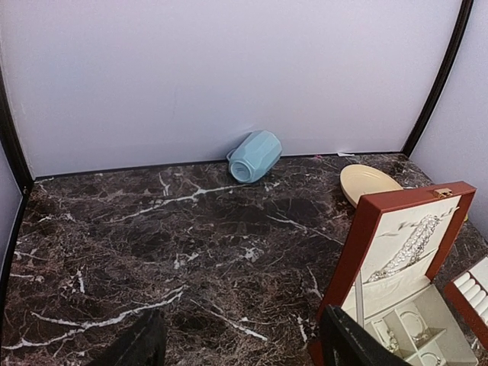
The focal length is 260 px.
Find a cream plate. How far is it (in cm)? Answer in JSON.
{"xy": [360, 179], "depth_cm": 60.6}
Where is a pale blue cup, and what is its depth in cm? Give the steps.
Pixel: (256, 155)
Edge pixels: (232, 176), (276, 137)
Span in the image = √((276 - 232)² + (176 - 137)²) = 59 px
Actual span ≈ 12.5 cm
Depth = focal length × actual span / span in the image = 260 × 12.5 / 59 = 55.1 cm
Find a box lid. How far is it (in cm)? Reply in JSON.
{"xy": [421, 219], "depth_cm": 25.6}
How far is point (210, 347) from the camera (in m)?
0.28
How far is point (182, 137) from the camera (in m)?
0.54
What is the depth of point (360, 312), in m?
0.21
